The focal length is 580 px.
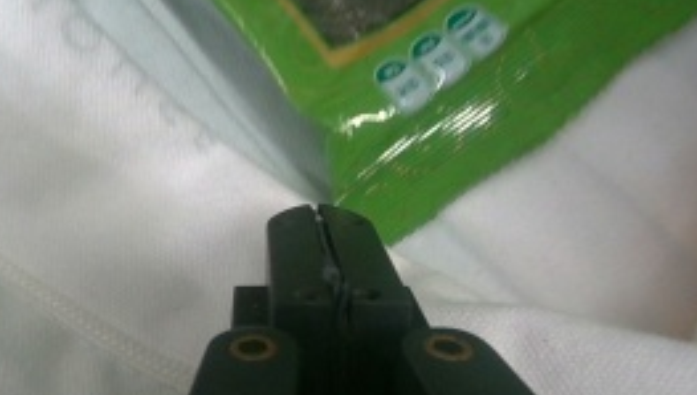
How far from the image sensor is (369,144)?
0.12m

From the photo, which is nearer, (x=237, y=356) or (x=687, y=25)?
(x=237, y=356)

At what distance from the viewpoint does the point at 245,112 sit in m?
0.14

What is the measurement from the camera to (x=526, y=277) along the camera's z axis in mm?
138

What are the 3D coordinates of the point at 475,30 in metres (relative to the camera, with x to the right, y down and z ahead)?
(0.026, -0.034, 0.125)

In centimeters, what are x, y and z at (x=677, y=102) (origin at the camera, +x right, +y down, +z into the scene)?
(7.6, -2.2, 14.8)

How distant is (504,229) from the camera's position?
142 mm

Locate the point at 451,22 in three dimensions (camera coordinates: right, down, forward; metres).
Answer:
(0.021, -0.036, 0.126)

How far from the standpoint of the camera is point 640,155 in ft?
0.48

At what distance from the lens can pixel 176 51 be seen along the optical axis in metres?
0.15

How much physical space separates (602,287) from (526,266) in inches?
0.67

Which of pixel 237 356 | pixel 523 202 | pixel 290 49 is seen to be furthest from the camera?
pixel 523 202

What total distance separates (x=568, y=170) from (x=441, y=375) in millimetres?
90

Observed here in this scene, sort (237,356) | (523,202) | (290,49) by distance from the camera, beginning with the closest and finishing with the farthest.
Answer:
(237,356) < (290,49) < (523,202)

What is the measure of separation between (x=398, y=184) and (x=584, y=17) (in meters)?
0.06

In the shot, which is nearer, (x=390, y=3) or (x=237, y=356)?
(x=237, y=356)

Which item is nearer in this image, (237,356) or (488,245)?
(237,356)

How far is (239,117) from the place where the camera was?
137 mm

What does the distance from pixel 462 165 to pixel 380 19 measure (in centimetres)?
3.7

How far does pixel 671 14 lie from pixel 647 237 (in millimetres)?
52

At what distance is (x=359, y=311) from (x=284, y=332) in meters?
0.01

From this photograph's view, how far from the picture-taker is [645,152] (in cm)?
14.5

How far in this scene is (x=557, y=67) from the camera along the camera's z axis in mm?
137
